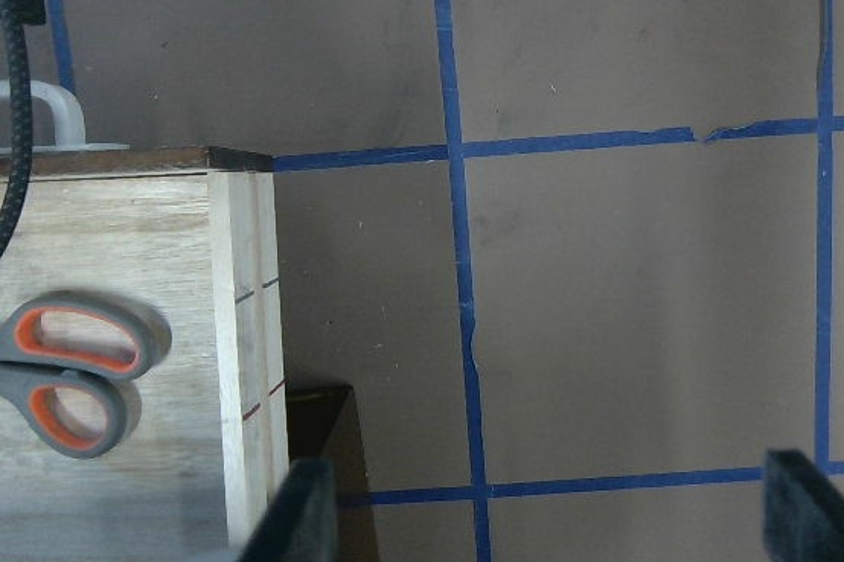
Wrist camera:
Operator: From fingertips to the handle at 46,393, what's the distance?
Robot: 30.5cm
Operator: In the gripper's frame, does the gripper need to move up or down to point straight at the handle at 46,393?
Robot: down
